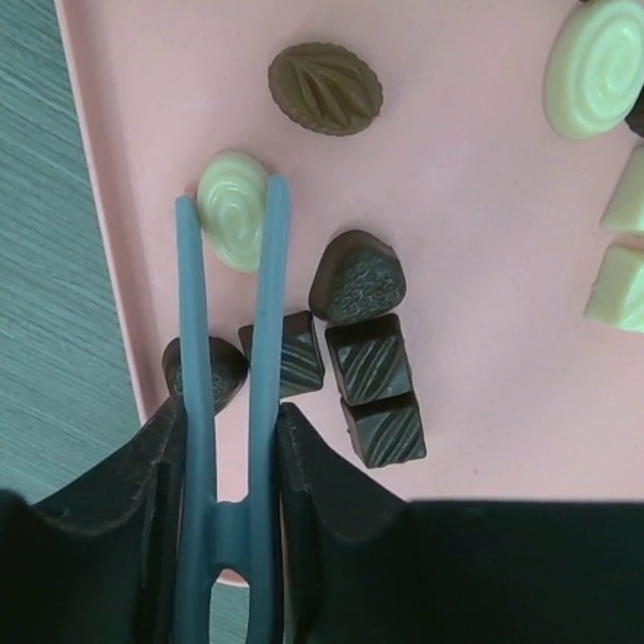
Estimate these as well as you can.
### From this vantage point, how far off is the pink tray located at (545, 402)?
Maybe 21.3 cm.

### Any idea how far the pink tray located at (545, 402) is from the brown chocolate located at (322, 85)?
Best guess: 14.2 cm.

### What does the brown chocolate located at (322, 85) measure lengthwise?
Roughly 3.4 cm.

